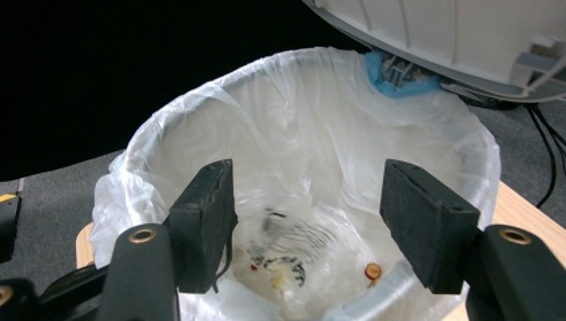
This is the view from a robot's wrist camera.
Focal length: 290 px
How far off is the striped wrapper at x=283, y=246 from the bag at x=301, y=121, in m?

0.146 metres

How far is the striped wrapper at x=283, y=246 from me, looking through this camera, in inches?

13.1 inches

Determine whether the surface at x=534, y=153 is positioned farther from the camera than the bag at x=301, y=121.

yes

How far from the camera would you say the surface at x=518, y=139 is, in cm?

134.8 centimetres

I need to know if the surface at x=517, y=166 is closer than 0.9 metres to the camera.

no

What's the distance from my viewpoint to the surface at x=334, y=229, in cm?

33.7 centimetres

